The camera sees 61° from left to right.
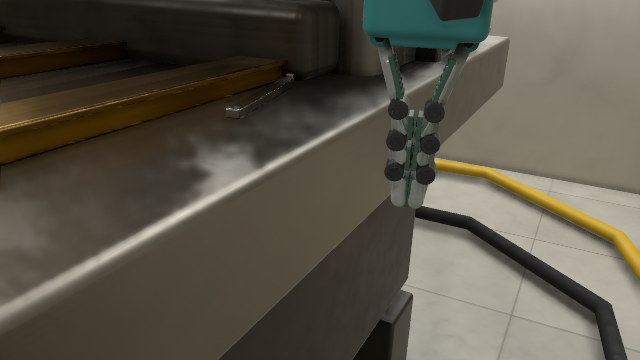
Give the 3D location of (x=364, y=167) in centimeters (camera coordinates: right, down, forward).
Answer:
(4.8, -1.4, 58.5)

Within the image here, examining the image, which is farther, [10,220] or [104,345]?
[10,220]

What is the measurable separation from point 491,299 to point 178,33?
4.607 ft

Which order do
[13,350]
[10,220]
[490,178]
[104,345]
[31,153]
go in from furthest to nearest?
[490,178] → [31,153] → [10,220] → [104,345] → [13,350]

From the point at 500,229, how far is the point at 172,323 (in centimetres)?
212.4

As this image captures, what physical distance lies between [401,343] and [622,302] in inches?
35.23

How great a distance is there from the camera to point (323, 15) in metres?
0.714

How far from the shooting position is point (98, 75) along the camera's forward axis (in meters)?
0.712

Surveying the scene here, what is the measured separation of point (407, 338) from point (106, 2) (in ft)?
3.535

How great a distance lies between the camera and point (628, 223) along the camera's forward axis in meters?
2.379

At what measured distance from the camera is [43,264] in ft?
0.878

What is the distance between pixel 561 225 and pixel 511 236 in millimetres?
284

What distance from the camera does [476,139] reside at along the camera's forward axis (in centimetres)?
299.3

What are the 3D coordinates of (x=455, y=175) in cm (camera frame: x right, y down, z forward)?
(71.8, -2.4, 286.7)

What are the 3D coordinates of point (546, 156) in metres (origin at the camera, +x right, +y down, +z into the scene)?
(1.194, -0.124, 2.853)

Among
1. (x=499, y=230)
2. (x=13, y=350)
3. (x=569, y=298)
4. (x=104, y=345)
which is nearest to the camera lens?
(x=13, y=350)

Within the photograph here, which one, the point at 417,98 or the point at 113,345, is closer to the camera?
the point at 113,345

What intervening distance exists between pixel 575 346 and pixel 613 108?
1523mm

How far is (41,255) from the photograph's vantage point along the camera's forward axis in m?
0.276

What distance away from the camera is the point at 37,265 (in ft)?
0.875

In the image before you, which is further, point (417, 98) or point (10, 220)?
point (417, 98)

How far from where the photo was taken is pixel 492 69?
3.946 ft

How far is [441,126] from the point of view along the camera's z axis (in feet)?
2.856
